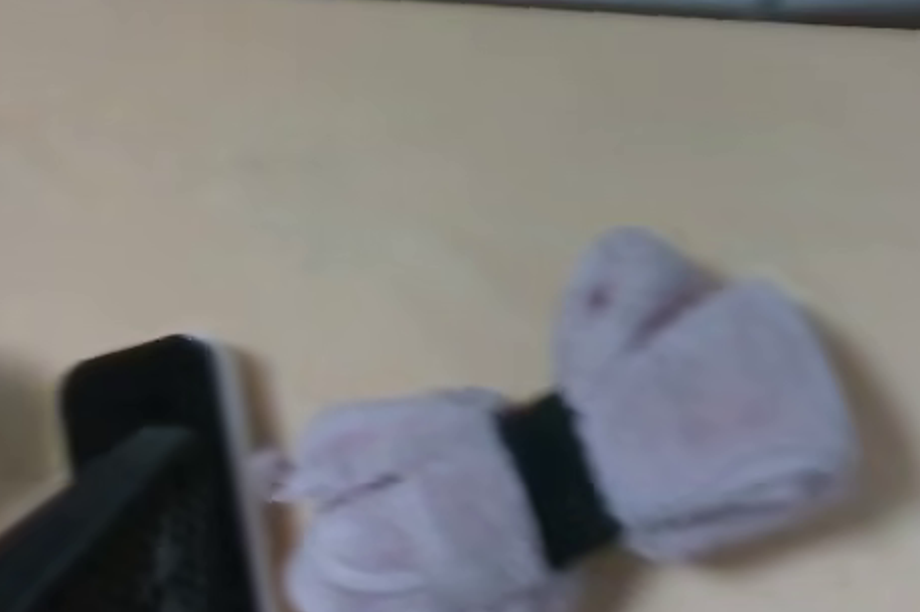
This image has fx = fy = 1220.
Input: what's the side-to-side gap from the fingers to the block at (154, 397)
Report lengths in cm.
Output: Left: 15.6 cm
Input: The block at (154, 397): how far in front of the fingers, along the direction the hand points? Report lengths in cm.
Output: 29.5 cm
